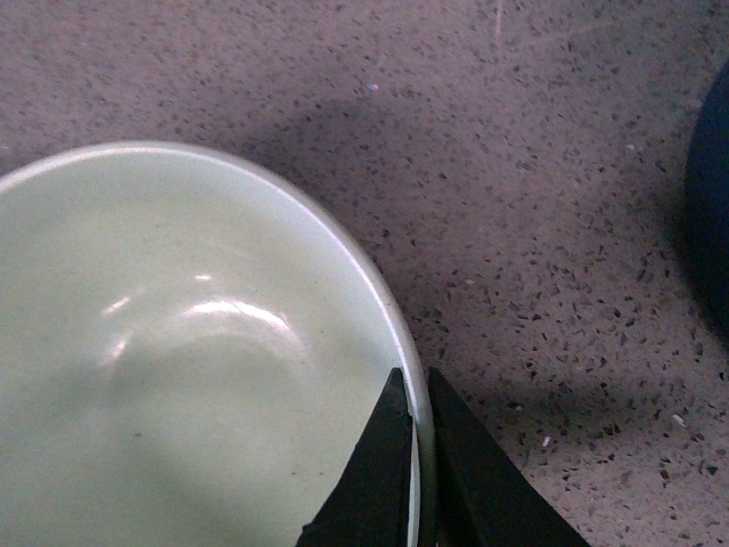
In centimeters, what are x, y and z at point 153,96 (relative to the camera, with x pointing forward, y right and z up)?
(17.8, -8.4, 7.2)

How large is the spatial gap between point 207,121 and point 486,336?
0.127 metres

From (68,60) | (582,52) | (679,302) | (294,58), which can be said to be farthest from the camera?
(68,60)

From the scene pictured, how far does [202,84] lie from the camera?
17.4 centimetres

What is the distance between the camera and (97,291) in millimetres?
133

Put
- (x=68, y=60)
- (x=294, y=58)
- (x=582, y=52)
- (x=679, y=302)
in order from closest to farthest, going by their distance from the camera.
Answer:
(x=679, y=302)
(x=582, y=52)
(x=294, y=58)
(x=68, y=60)

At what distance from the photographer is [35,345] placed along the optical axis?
12.9 cm

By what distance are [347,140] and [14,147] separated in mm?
145

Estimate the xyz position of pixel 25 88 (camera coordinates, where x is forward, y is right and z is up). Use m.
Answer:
(0.194, -0.146, 0.082)

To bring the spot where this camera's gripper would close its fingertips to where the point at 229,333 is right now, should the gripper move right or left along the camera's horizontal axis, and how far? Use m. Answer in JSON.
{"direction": "left", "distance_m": 0.049}

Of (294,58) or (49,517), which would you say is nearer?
(49,517)

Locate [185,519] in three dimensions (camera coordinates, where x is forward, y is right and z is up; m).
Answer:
(0.130, -0.052, -0.069)

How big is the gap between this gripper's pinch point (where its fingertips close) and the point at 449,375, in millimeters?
37

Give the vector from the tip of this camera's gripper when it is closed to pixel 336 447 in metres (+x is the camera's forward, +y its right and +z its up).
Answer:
(0.025, -0.016, -0.024)

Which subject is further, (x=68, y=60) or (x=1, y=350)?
(x=68, y=60)

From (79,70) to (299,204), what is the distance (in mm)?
166

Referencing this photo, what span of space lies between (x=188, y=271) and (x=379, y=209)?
0.204ft

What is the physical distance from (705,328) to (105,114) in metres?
0.220

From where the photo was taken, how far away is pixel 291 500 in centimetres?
12.7

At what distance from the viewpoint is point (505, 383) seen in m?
0.129

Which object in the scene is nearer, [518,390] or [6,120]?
[518,390]

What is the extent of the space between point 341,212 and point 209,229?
46 mm

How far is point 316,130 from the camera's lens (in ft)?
0.522

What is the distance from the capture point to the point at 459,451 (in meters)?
0.073

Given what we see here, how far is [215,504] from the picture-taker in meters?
0.131

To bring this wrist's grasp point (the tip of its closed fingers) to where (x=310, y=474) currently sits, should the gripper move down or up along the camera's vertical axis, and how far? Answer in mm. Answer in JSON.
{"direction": "down", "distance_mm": 32}

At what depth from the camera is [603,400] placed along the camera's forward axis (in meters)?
0.123
